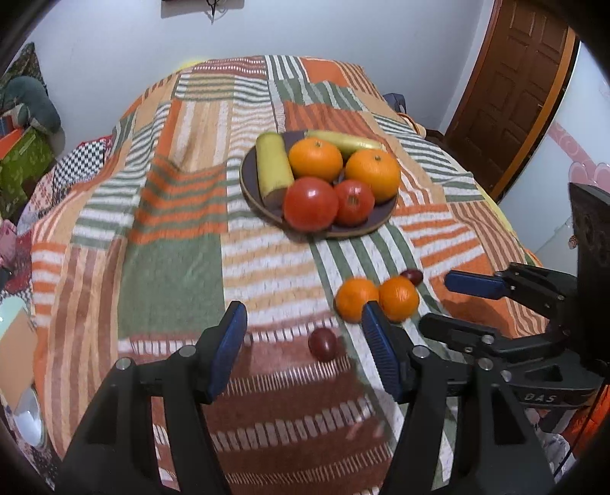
the large red tomato @ column 310, row 201 - width:
4.8cm
closer one (the large red tomato @ column 310, row 201, the dark plate @ column 380, row 215):
the large red tomato
the patchwork bedspread @ column 140, row 260 depth estimate:
18.6cm
depth to the smaller tomato @ column 357, row 200:
21.5cm
